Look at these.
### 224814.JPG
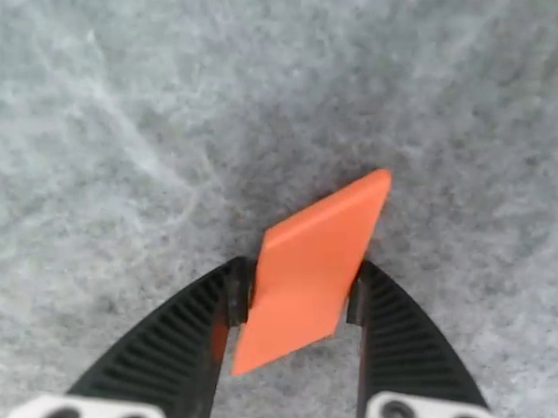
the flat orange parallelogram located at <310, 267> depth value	11.0 cm
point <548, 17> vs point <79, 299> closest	Point <548, 17>
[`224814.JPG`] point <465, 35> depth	9.4 cm
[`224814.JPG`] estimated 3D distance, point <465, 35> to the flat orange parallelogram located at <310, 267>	6.4 cm
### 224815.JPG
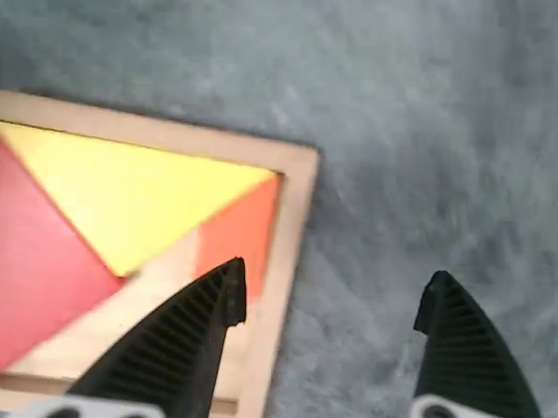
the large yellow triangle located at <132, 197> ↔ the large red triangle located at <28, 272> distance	5.1 cm
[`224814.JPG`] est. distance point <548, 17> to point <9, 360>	17.9 cm
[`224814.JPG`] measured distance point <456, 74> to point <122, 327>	11.6 cm
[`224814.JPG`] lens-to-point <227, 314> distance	11.1 cm
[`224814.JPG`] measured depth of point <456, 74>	9.8 cm
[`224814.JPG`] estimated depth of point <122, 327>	13.1 cm
